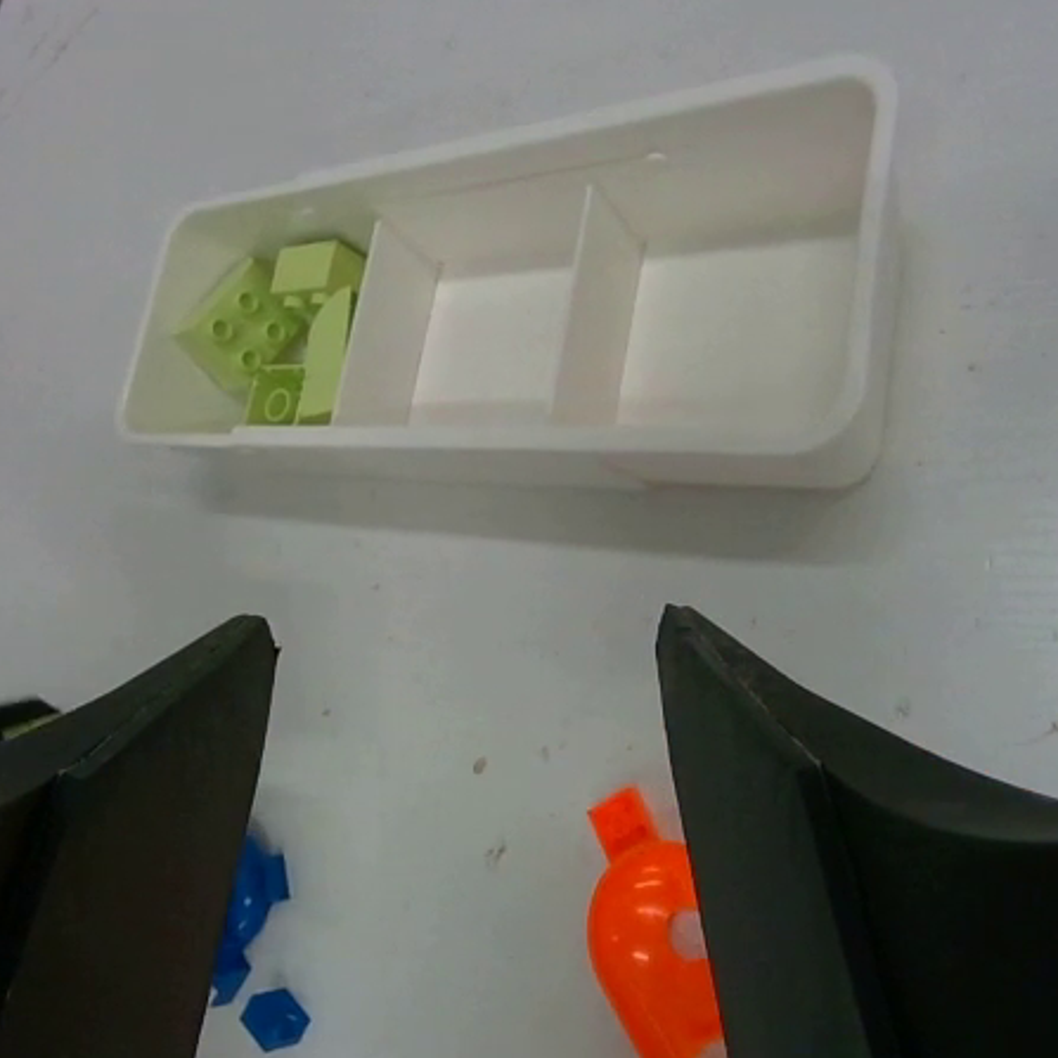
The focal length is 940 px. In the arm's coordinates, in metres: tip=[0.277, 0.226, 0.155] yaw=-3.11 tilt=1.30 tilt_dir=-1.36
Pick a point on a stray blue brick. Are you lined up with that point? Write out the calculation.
Stray blue brick: pixel (273, 1018)
Spot straight below the gripper: (759, 728)
Error right in the picture ≈ -0.171 m
Error up in the picture ≈ -0.080 m
Picture right, in the arm's axes = (cos(yaw), sin(yaw)) = (cos(-3.11), sin(-3.11)) = (-1.000, -0.032)
Picture up, in the arm's axes = (-sin(yaw), cos(yaw)) = (0.032, -1.000)
Move = error right × picture right + error up × picture up = -0.171 × (-1.000, -0.032) + (-0.080) × (0.032, -1.000) = (0.168, 0.085) m
Goal = tip + move = (0.277, 0.226) + (0.168, 0.085) = (0.445, 0.311) m
Length of the move = √(0.168² + 0.085²) = 0.188 m
Lined up (within 0.02 m)? 0.188 ≥ 0.02, so no
